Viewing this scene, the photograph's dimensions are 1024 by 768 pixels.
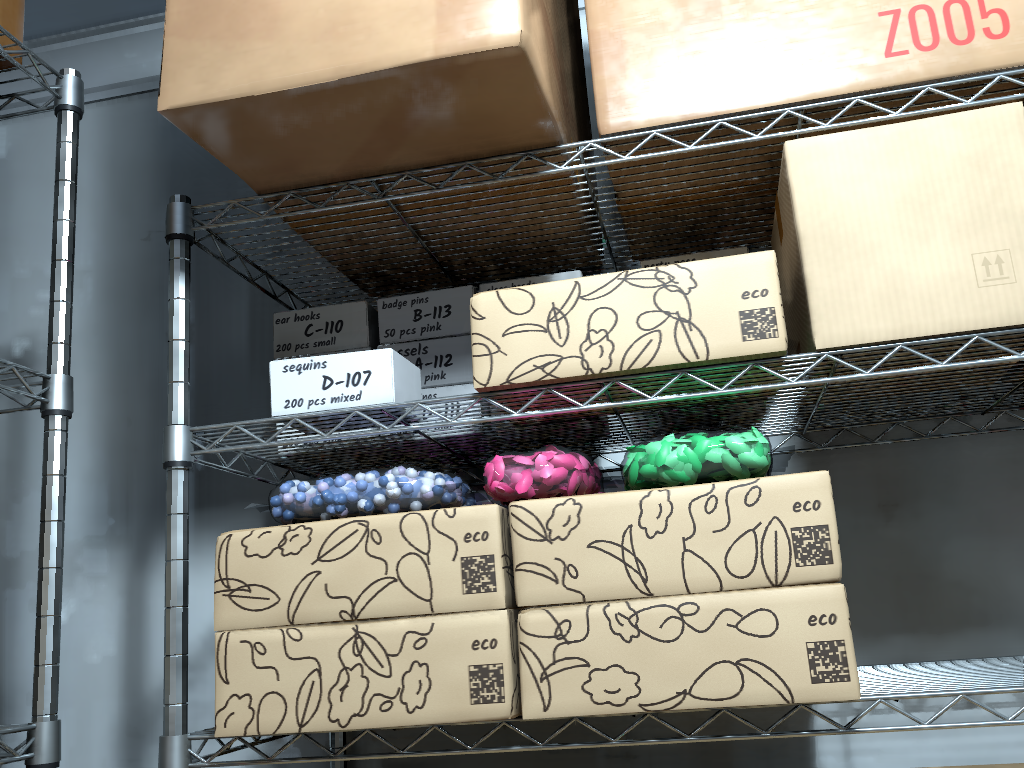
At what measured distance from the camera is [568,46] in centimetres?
131.4

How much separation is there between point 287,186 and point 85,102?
0.967 meters

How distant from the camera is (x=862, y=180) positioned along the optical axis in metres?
1.016

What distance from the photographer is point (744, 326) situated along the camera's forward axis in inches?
39.25

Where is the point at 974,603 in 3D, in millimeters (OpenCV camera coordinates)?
(652, 310, 1379)

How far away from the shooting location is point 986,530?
1396mm

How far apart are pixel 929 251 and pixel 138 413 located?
1.316 meters

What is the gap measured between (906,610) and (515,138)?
874 mm

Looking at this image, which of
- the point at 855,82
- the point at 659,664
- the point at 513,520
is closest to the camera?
the point at 659,664

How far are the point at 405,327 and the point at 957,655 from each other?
2.936 feet

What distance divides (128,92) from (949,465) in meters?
1.590

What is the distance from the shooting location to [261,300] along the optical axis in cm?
171.8

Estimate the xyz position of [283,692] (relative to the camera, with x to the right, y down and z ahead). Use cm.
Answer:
(-22.9, 30.9, 98.0)

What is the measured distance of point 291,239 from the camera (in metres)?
1.733

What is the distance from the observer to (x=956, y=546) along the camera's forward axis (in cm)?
140.0

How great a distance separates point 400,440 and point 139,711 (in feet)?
2.365

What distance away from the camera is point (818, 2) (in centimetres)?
107.0

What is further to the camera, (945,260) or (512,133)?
(512,133)

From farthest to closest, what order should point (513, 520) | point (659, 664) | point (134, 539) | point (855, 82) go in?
point (134, 539) → point (855, 82) → point (513, 520) → point (659, 664)

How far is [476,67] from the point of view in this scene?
0.941 metres

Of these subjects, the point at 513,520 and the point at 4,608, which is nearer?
the point at 513,520

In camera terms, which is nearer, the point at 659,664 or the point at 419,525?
the point at 659,664

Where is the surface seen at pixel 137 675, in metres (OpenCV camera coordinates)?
(-0.617, 0.480, 1.610)
